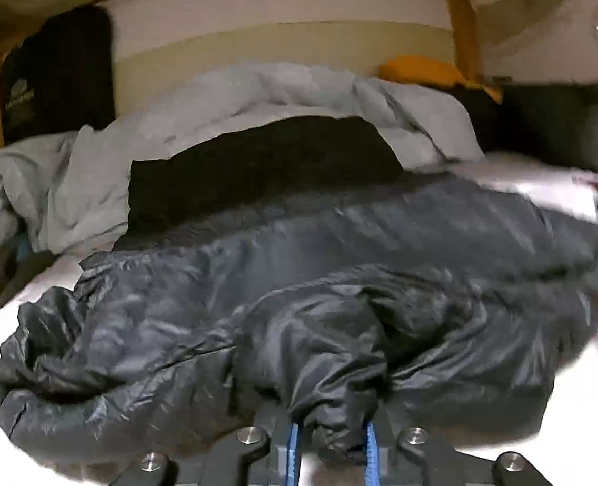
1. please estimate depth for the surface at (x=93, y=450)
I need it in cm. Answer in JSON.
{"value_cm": 10.8}
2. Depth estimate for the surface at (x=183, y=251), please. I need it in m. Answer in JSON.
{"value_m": 0.256}
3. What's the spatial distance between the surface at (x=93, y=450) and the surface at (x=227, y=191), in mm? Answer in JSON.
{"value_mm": 503}
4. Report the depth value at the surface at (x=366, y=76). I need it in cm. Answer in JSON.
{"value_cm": 117.2}
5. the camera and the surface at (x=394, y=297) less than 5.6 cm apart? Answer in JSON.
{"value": false}
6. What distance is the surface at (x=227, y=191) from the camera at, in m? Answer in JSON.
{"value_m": 0.573}
